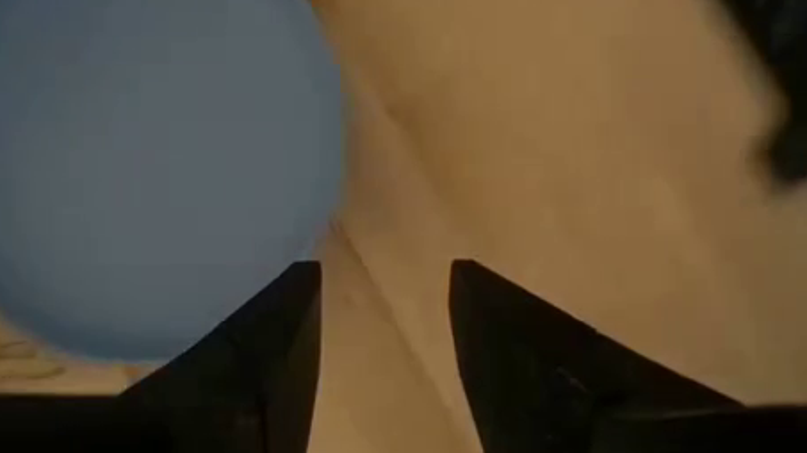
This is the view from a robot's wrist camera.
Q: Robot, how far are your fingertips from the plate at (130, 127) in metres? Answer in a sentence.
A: Distance is 0.211 metres.
